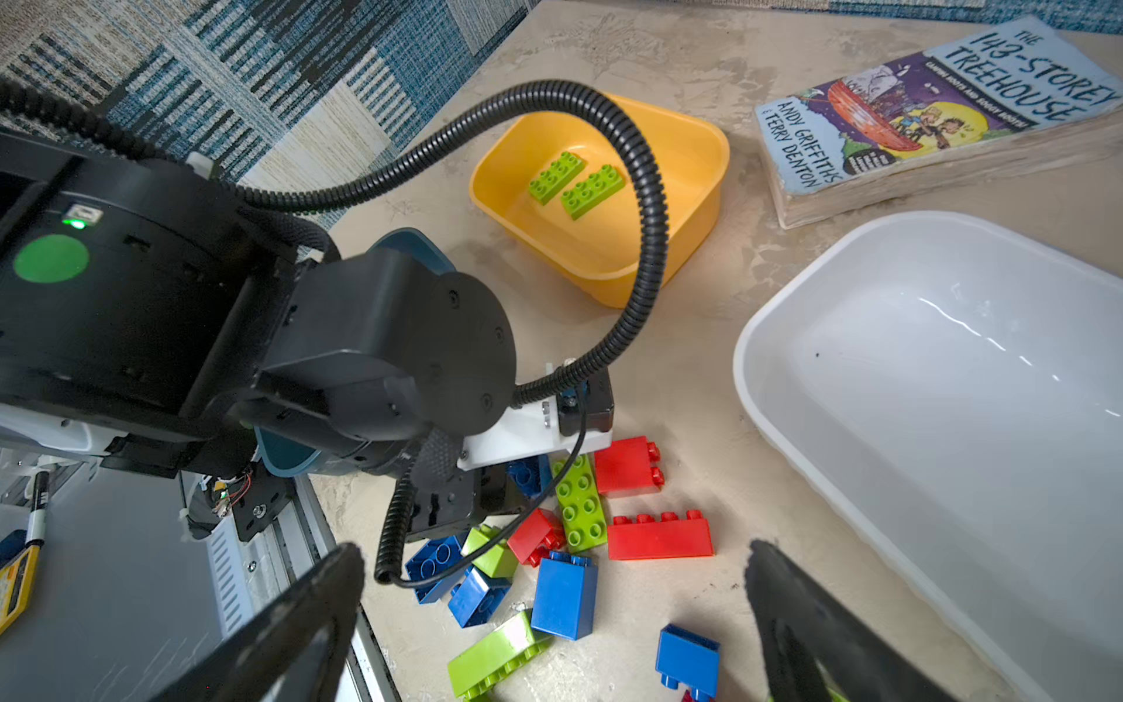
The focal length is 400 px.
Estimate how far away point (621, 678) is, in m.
0.252
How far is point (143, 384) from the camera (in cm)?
12.8
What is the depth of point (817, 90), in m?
0.356
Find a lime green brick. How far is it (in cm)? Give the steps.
Location: (567, 167)
Edge pixels: (533, 197), (577, 157)
Apparent size = sqrt((577 - 533)^2 + (197 - 157)^2) = 59 px
Physical size ≈ 6.7 cm
Distance from the camera = focal length * physical size / apparent size = 400 * 6.7 / 59 = 45.4 cm
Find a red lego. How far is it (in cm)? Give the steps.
Location: (641, 539)
Edge pixels: (608, 538), (709, 532)
Apparent size = sqrt((709 - 608)^2 + (538 - 532)^2) = 101 px
Physical size ≈ 6.4 cm
Distance from the camera = focal length * physical size / apparent size = 400 * 6.4 / 101 = 25.3 cm
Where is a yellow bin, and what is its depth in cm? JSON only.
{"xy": [590, 247], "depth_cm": 41.3}
